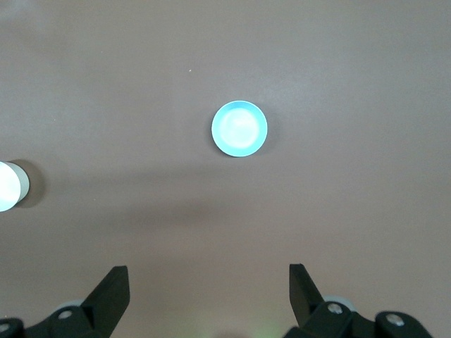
Distance (the white bowl at (8, 185), the blue bowl at (239, 128)): 53.5 cm
the white bowl at (8, 185) z distance from camera: 60.5 cm
object width the blue bowl at (239, 128): 12.3 cm
